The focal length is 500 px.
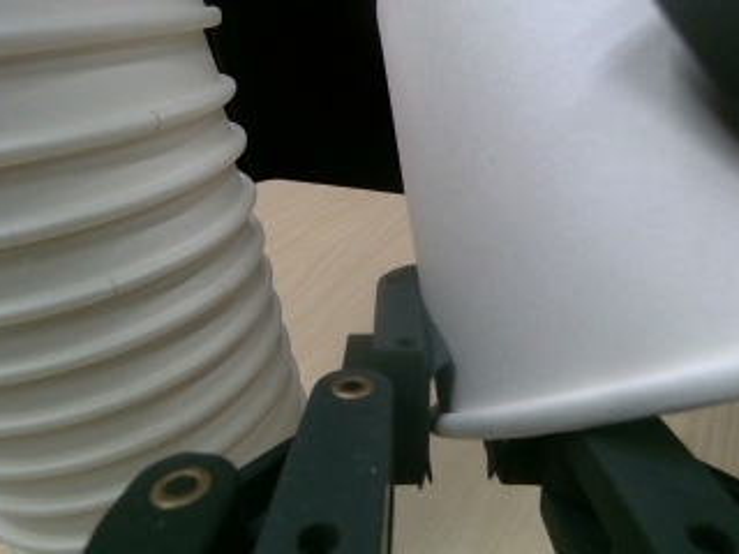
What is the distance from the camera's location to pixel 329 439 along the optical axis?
0.06m

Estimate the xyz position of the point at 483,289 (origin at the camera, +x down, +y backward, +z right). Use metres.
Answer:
(0.002, -0.074, 0.017)

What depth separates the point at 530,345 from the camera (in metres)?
0.07

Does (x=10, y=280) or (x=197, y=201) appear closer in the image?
(x=10, y=280)

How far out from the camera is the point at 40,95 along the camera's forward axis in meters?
0.07

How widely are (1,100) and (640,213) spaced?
0.259 ft

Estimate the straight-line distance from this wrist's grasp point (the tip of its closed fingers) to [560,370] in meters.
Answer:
0.05

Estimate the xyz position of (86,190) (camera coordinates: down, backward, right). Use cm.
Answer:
(-1.2, -7.1, -3.9)

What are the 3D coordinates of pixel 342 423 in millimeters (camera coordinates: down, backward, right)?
(19, -65, -3)

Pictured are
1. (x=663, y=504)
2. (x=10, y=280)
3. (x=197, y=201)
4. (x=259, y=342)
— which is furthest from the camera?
(x=259, y=342)

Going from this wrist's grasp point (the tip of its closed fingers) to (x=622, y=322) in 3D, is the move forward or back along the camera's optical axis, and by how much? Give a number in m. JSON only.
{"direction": "back", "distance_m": 0.053}

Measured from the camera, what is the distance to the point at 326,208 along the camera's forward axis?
53.9cm

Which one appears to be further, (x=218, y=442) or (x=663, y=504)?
(x=218, y=442)

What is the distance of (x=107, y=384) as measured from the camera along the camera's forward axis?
3.89 inches

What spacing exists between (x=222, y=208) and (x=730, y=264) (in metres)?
0.09

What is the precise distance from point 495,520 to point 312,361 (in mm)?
148

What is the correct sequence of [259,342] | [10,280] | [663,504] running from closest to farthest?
[663,504], [10,280], [259,342]

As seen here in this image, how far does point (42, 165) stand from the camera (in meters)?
0.07

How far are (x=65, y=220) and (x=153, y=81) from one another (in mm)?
23

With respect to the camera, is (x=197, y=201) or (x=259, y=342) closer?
(x=197, y=201)

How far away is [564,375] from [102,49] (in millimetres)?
75

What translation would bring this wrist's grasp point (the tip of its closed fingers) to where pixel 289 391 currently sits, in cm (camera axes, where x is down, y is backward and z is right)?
(2.3, -2.1, -3.7)

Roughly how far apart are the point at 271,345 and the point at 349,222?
0.37 metres

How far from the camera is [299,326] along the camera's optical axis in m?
0.35

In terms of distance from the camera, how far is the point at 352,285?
1.271 feet

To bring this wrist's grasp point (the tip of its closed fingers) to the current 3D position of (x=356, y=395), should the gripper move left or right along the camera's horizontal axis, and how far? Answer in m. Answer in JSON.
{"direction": "left", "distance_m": 0.018}

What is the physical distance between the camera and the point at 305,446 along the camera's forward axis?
0.06 m
